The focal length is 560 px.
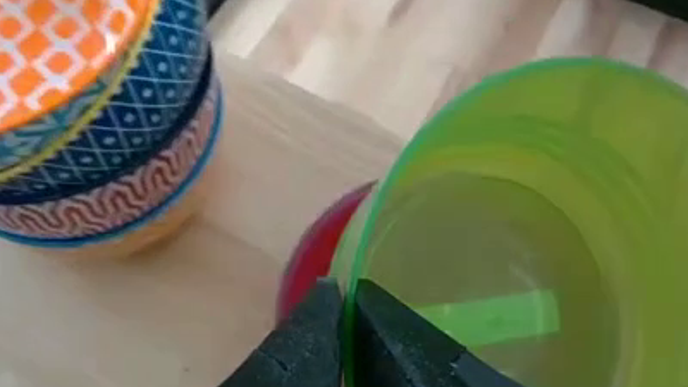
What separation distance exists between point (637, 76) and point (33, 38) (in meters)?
0.209

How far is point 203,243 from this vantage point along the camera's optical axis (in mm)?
265

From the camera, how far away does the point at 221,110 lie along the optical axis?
227 mm

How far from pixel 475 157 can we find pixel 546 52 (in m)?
0.398

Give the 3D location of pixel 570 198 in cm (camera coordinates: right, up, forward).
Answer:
(6.5, -0.2, 16.7)

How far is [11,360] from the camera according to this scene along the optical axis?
236 mm

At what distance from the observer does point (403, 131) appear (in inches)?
18.34

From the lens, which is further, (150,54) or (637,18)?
(637,18)

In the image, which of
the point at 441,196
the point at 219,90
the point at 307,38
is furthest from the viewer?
the point at 307,38

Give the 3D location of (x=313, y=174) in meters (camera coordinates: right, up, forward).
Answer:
(-0.016, 0.009, 0.283)

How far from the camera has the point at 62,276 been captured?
0.831ft

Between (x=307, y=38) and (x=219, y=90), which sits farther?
(x=307, y=38)

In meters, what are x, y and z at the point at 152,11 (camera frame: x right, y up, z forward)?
(-0.057, 0.054, 0.162)

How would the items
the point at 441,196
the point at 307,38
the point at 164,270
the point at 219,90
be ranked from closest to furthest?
the point at 441,196
the point at 219,90
the point at 164,270
the point at 307,38

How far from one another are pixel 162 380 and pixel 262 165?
114 millimetres

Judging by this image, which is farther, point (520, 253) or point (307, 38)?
point (307, 38)

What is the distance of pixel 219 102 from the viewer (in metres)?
0.223

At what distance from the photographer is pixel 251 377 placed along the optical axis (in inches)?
2.59

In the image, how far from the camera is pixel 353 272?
0.327 ft

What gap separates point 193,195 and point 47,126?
0.277ft

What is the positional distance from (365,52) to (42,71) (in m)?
0.331

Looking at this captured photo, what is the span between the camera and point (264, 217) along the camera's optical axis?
272 millimetres

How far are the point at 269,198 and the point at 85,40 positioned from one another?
0.111m
